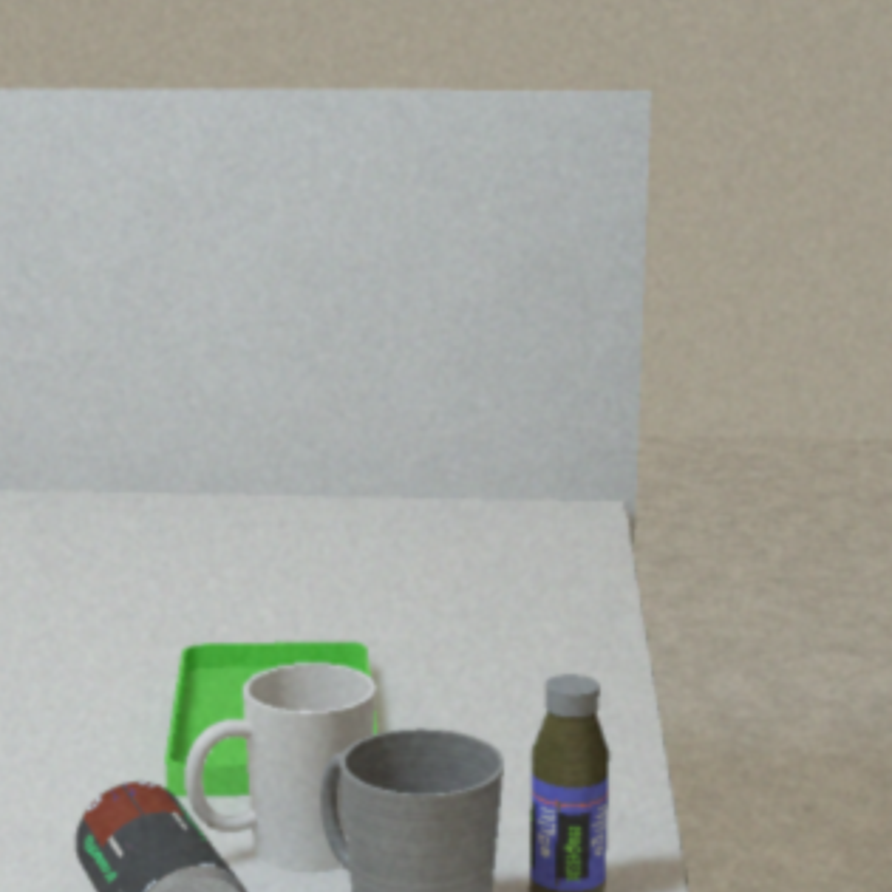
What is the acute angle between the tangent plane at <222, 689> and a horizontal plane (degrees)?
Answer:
approximately 0°
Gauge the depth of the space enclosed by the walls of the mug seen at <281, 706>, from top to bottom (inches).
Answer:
approximately 4 inches
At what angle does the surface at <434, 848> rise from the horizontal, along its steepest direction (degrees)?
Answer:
approximately 86°
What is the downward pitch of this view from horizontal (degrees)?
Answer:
approximately 15°
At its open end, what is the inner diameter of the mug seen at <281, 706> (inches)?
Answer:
approximately 3 inches
